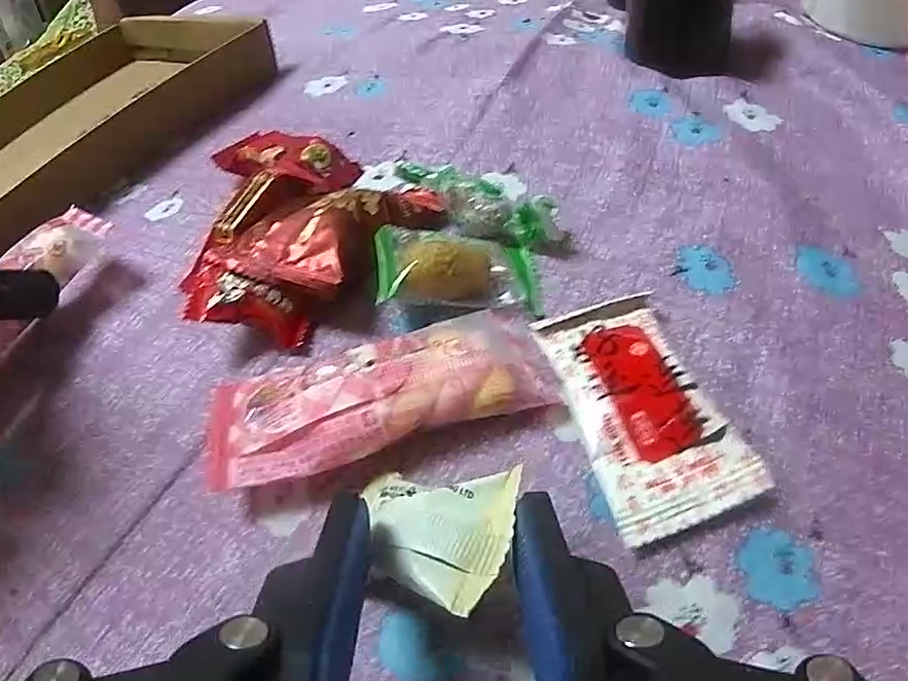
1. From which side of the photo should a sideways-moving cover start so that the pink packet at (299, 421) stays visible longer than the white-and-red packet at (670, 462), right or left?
Right
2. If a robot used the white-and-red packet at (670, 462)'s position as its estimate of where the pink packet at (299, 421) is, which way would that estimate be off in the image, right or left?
Right
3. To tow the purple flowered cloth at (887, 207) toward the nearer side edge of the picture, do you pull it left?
No
